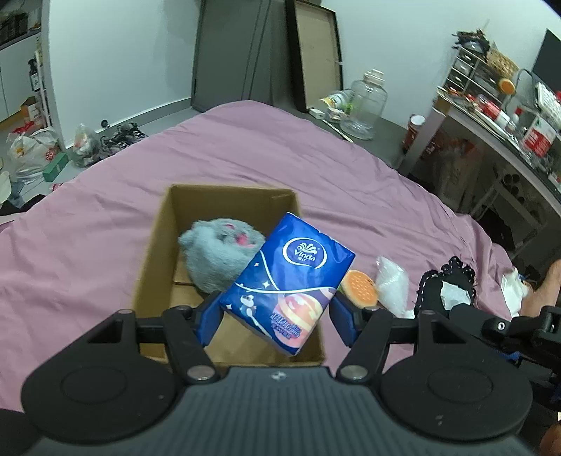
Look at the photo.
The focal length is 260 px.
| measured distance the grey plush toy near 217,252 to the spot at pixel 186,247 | 4.9 cm. |
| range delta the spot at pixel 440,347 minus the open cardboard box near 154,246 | -17.2 cm. |
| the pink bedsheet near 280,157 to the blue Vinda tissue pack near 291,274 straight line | 42.1 cm. |
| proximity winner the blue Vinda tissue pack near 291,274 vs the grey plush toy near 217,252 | The blue Vinda tissue pack. |
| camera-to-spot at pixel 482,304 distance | 36.5 cm. |
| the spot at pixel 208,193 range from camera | 29.4 cm. |
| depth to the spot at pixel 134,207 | 36.6 cm. |
